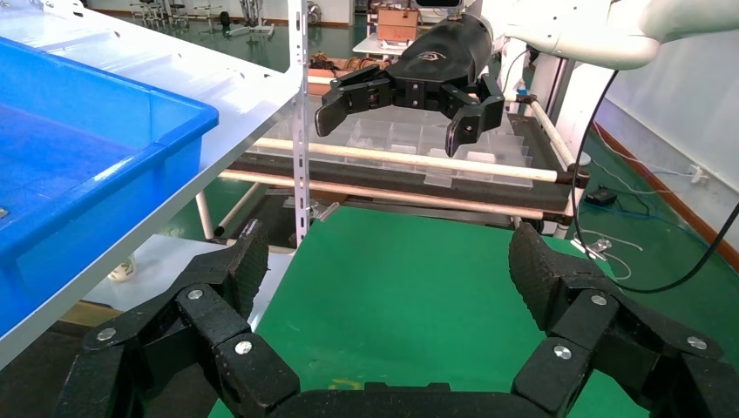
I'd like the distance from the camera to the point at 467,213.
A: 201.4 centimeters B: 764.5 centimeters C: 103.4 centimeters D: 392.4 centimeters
C
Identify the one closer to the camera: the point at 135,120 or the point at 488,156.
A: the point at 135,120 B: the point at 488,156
A
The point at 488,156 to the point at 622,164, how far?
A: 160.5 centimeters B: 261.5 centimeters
B
